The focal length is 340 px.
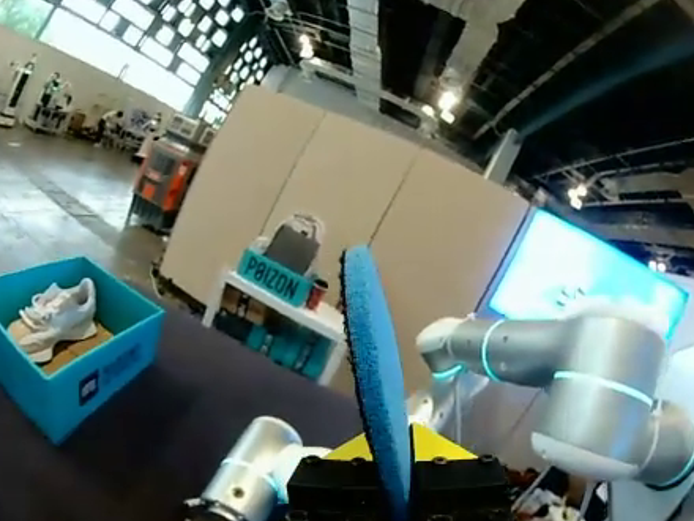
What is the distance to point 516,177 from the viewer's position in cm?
698.8

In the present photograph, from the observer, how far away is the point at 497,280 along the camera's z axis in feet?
6.006

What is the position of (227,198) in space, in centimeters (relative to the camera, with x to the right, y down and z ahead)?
(-93.4, -49.3, 246.1)

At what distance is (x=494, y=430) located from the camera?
2.080 metres

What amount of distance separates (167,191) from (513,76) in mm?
5551

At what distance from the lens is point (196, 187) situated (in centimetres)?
251.2

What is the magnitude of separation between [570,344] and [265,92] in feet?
8.924

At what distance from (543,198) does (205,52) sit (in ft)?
28.093

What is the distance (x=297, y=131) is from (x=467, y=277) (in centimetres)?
159.9

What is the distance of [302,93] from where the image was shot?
7.848m

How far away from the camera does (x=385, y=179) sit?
218.4 cm

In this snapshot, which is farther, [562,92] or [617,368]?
[562,92]

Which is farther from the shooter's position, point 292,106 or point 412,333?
point 292,106

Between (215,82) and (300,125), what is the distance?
6.176 m

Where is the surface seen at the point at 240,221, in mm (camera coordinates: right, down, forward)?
(-811, -301, 2439)

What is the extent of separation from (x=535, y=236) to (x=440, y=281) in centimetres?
67.1

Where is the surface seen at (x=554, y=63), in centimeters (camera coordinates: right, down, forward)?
(289.4, -308.8, 365.0)

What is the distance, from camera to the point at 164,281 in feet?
8.928

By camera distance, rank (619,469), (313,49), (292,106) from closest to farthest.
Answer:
(619,469)
(292,106)
(313,49)

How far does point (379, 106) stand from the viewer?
294.03 inches

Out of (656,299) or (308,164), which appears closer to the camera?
(656,299)

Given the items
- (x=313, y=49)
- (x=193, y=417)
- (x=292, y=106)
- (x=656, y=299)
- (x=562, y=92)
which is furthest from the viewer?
(x=313, y=49)

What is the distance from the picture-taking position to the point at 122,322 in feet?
2.171
